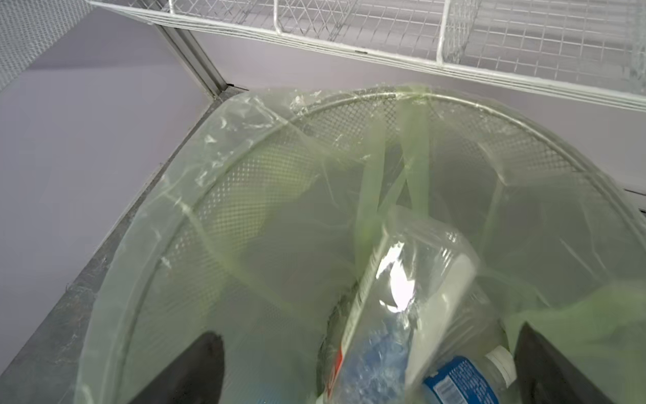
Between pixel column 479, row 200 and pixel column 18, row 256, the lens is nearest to pixel column 479, row 200.
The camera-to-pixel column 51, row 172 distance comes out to 22.2 inches.
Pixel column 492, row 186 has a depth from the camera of 8.3 inches.
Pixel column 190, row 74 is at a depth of 27.6 inches.
